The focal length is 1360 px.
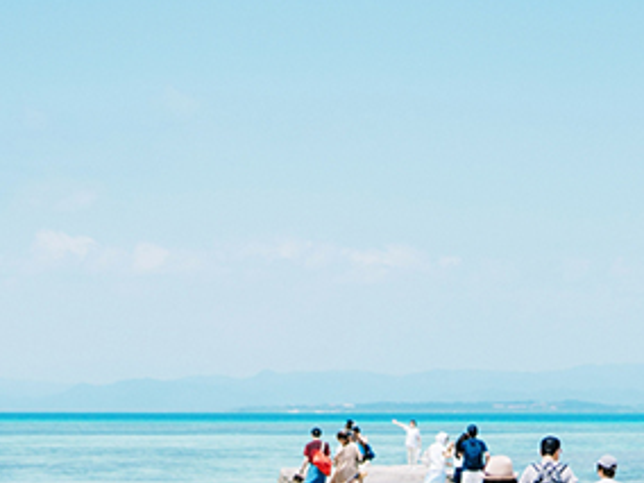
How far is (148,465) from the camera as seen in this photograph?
75.4 metres

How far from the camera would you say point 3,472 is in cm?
6835

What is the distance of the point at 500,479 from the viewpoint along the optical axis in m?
10.1

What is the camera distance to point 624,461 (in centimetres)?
7539

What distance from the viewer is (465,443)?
2574 cm

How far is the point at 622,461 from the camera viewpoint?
7668 cm

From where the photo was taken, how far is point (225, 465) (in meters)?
75.1

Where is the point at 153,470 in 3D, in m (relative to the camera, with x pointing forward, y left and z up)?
(69.87, 8.53, -11.65)

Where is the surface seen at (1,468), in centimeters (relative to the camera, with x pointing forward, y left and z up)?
(7361, 1689, -1203)

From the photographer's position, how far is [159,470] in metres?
69.9

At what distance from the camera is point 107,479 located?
6112 cm

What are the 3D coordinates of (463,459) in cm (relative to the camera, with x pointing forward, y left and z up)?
(2587, -271, -418)
